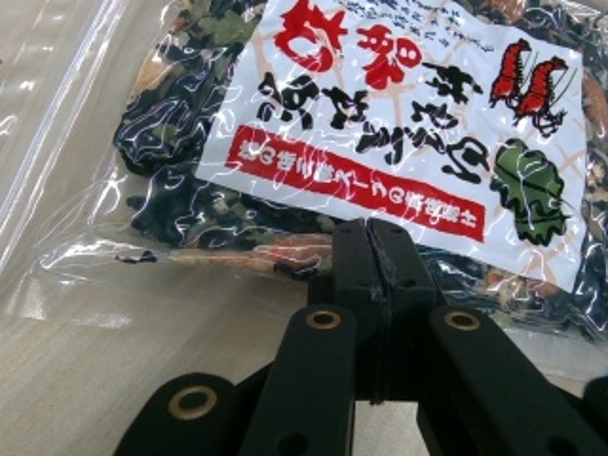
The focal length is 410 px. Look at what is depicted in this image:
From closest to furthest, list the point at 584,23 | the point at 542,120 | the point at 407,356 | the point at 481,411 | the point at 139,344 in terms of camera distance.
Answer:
the point at 481,411 → the point at 407,356 → the point at 139,344 → the point at 542,120 → the point at 584,23

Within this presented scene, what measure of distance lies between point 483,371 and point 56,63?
0.154 meters

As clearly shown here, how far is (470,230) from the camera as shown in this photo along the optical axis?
121mm

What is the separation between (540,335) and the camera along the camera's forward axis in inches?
4.55

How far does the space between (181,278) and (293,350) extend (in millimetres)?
68

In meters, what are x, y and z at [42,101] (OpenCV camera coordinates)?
(-0.082, -0.040, 0.134)

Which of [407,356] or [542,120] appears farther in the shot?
[542,120]

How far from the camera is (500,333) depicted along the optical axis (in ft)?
0.215

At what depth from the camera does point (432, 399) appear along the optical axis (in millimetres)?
69

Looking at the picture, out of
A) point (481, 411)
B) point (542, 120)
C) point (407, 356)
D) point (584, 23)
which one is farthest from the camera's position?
point (584, 23)

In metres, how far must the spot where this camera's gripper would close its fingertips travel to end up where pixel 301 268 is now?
0.018

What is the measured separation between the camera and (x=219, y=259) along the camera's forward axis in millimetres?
112

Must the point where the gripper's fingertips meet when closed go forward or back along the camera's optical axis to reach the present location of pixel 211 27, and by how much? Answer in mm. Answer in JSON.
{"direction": "forward", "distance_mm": 24}

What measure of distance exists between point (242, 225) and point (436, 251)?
0.184 ft

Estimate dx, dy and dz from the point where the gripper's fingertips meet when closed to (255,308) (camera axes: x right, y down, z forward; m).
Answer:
(-0.031, 0.016, 0.009)

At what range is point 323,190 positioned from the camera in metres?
0.120

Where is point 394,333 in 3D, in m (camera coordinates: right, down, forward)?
(0.017, 0.020, 0.076)

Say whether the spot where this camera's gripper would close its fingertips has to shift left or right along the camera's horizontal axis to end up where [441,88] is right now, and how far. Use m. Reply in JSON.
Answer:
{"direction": "right", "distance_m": 0.030}

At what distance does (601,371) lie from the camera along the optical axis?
0.115m

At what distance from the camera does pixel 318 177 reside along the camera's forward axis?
121 millimetres

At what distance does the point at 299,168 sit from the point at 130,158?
0.159 ft

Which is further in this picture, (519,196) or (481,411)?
(519,196)

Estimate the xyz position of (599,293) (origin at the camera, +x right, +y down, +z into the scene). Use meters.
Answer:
(0.092, 0.020, 0.122)

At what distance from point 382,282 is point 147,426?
4.6 centimetres

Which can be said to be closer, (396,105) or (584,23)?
(396,105)

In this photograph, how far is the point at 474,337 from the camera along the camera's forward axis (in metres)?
0.065

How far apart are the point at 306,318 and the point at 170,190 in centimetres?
6.6
